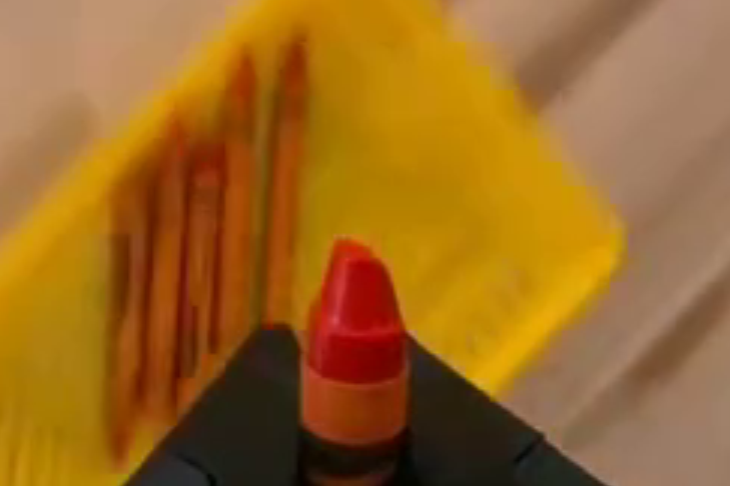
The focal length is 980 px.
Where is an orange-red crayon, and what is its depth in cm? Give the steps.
Pixel: (169, 187)
Opposite edges: (157, 421), (175, 124)
Apparent size = √((175 − 157)² + (421 − 124)²) = 298 px
Physical size ≈ 8.5 cm
Depth = focal length × physical size / apparent size = 980 × 8.5 / 298 = 28.0 cm
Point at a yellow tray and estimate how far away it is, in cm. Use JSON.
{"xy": [437, 178], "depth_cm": 28.3}
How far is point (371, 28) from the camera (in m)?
0.25
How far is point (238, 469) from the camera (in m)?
0.07
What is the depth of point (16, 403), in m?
0.27
